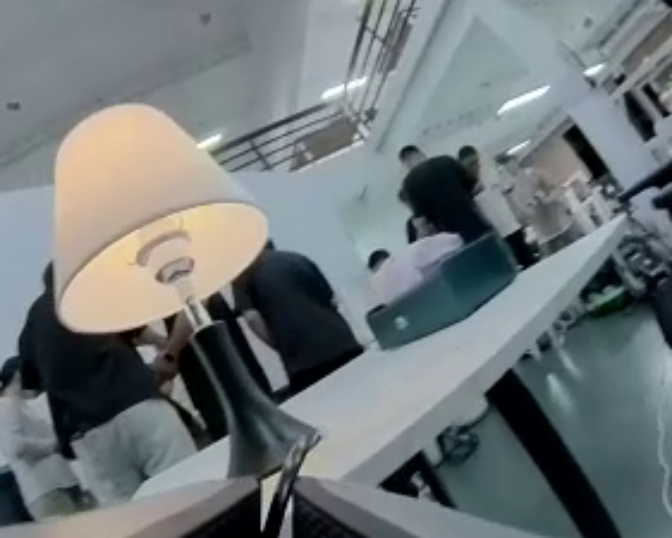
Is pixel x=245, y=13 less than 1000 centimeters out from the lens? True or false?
True.
